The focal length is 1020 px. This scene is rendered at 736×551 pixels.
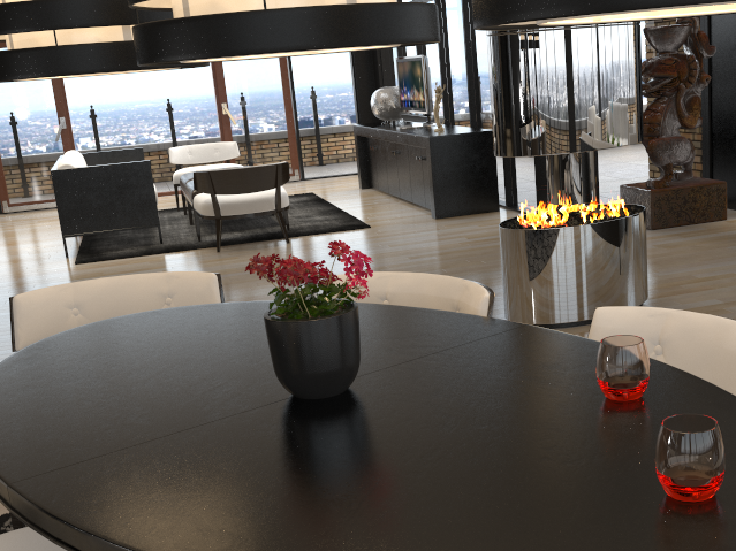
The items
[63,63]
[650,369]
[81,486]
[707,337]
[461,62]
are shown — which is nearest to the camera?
[81,486]

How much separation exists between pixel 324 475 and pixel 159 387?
69cm

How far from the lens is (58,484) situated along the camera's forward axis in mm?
1684

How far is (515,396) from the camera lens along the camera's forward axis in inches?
73.8

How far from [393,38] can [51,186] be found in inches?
465

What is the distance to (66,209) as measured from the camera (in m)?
8.90

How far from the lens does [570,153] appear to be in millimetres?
5188

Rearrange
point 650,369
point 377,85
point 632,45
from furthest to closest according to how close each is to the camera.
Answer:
point 377,85 → point 632,45 → point 650,369

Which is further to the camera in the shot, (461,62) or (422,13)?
(461,62)

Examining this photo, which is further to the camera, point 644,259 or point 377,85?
point 377,85

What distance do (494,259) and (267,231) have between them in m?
2.81

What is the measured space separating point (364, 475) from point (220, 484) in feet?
0.75

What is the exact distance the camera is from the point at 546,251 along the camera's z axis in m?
5.08

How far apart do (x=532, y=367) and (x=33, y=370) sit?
116 cm

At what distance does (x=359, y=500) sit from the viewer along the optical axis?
1.49m

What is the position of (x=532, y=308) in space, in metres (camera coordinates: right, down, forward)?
(0.85, 0.17, 5.17)

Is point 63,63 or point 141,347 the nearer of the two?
point 63,63

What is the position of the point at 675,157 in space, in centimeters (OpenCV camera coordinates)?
(236, -91, 770)

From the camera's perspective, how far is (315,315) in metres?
1.95

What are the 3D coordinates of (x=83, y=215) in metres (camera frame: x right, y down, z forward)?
(-2.41, -0.50, 8.94)

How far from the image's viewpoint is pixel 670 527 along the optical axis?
1294 millimetres

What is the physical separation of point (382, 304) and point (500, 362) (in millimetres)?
682

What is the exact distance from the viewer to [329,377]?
195 cm
